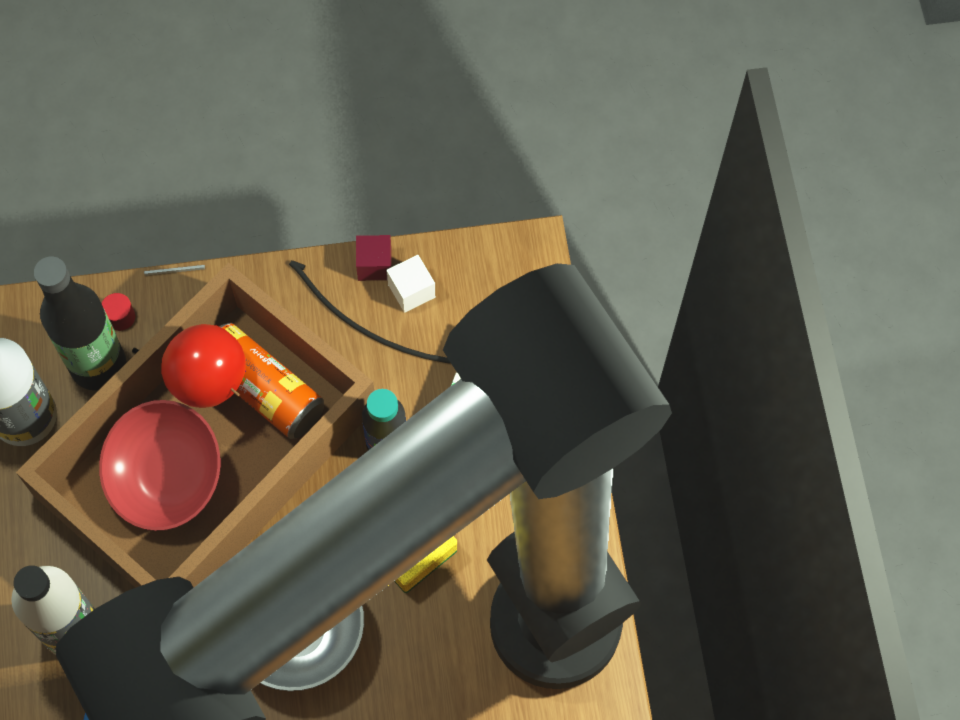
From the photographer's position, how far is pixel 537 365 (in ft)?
3.430

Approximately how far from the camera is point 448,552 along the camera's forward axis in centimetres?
176.5

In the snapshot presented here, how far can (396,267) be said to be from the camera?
73.51 inches

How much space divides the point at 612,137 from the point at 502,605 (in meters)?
1.163

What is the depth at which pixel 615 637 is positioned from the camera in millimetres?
1724

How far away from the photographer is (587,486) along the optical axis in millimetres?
1196

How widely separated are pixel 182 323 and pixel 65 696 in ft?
1.263

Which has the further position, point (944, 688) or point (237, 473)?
point (944, 688)

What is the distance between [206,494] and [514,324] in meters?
0.791

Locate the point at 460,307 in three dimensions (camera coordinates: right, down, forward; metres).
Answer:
(-0.021, -0.056, 1.891)

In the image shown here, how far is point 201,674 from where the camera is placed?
1.120m

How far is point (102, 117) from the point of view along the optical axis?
8.962ft

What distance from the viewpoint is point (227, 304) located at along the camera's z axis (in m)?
1.861

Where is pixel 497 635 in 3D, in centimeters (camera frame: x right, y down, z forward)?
(1.7, 26.7, 172.4)

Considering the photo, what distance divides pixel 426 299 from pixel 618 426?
86.2 cm

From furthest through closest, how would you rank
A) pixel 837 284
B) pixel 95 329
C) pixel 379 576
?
pixel 837 284, pixel 95 329, pixel 379 576
